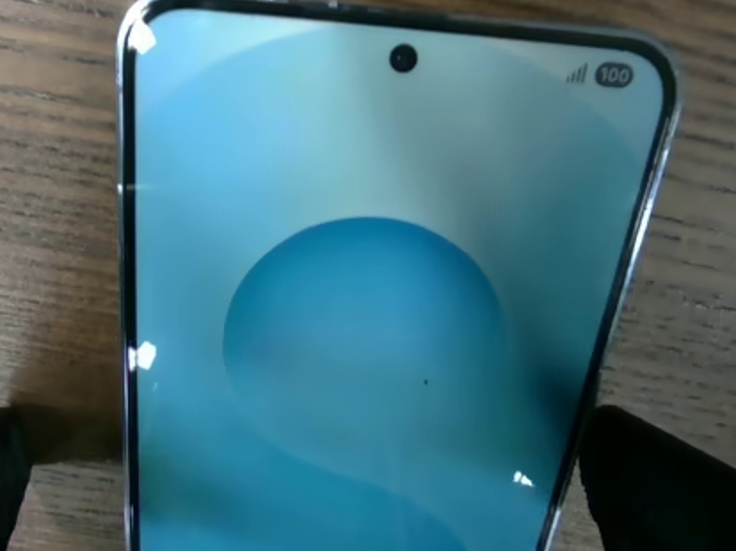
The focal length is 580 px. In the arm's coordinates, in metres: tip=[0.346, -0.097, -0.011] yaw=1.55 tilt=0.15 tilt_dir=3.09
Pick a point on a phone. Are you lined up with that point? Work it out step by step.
Phone: at (338, 507)
Where the gripper would land: (307, 436)
Gap right in the picture ≈ 0.006 m
Gap up in the picture ≈ -0.011 m
Picture right, in the arm's axes = (cos(yaw), sin(yaw)) = (cos(1.55), sin(1.55)) = (0.021, 1.000)
Picture up, in the arm's axes = (-sin(yaw), cos(yaw)) = (-1.000, 0.021)
Move = gap right · picture right + gap up · picture up = 0.006 · (0.021, 1.000) + (-0.011) · (-1.000, 0.021) = (0.011, 0.006) m
Target = tip + move = (0.346, -0.097) + (0.011, 0.006) = (0.357, -0.091) m
Distance to move = √(0.011² + 0.006²) = 0.013 m
Lined up (within 0.02 m)? 0.013 < 0.02, so yes
